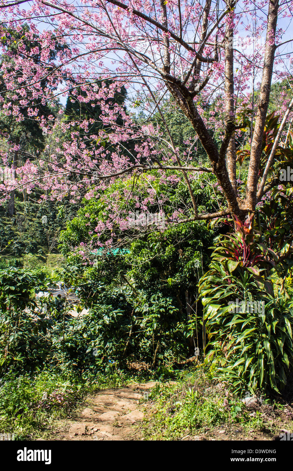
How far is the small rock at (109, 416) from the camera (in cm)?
265.2
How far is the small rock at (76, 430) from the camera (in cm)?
233.8
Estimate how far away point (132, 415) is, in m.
2.693
